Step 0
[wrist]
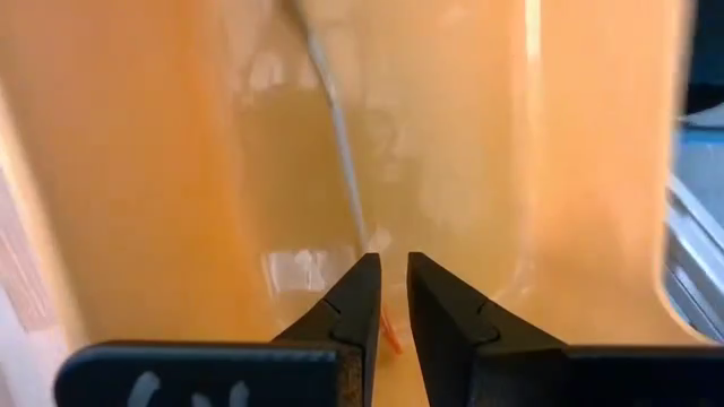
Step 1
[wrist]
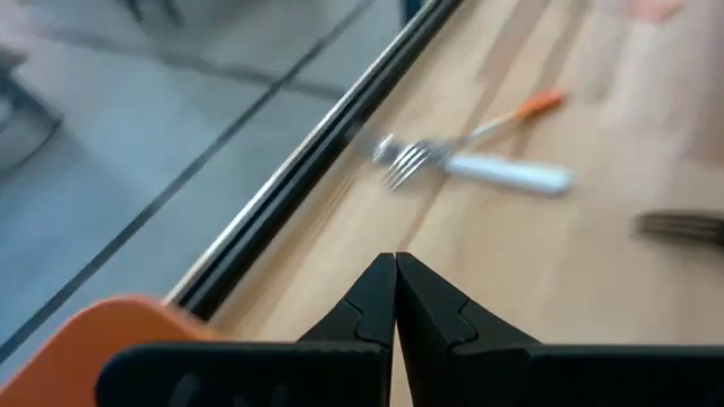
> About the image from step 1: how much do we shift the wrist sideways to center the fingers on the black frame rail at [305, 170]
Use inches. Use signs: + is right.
-2.2
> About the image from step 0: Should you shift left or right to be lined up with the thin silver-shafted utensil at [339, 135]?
left
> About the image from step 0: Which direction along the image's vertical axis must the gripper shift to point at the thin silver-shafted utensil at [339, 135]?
up
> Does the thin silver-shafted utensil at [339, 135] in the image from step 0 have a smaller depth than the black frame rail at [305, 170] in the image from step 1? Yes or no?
Yes.
